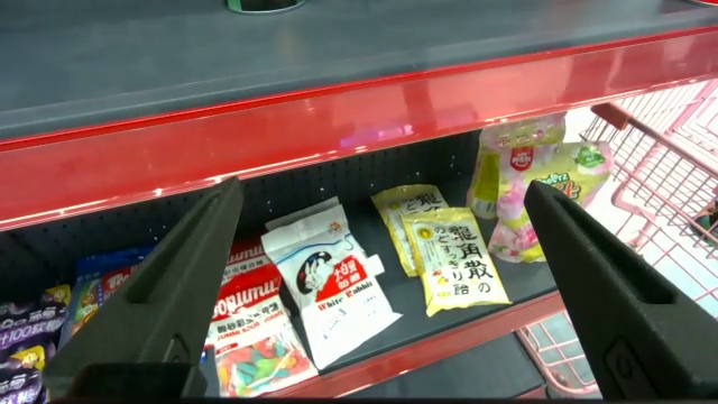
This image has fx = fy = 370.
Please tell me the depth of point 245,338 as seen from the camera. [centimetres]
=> 49.7cm
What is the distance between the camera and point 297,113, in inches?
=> 7.7in
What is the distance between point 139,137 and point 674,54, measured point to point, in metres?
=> 0.349m
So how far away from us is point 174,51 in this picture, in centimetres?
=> 23.1cm
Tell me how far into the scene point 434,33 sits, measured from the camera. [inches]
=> 9.5in
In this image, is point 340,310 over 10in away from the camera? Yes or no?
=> yes
